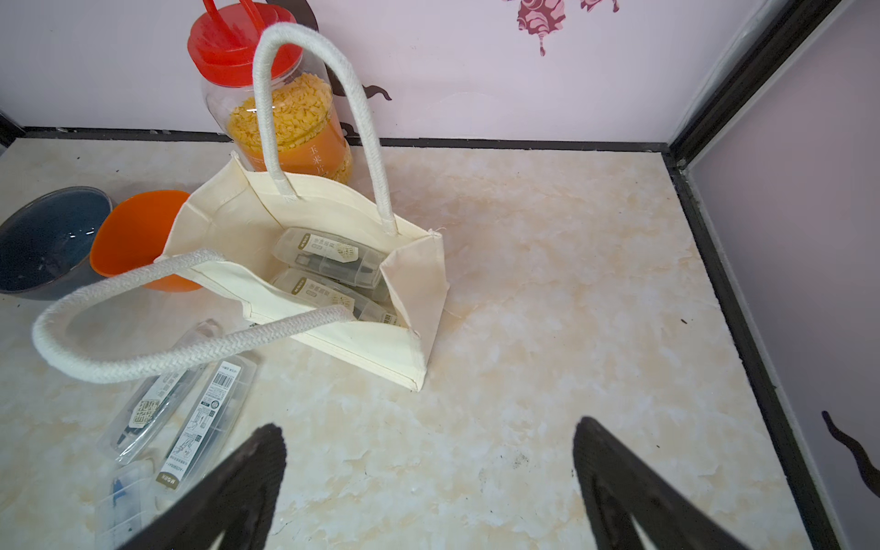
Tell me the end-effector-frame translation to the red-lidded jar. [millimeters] left: 206, up: 141, forward: 302
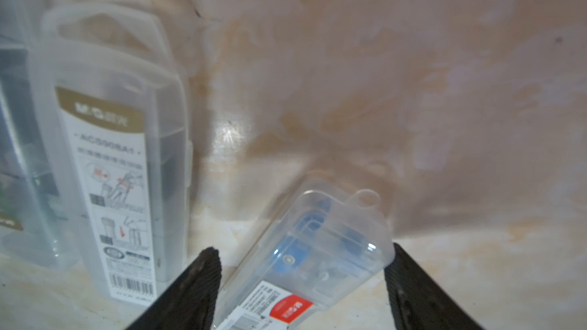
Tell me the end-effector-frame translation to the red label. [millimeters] left: 4, down: 21, back: 6
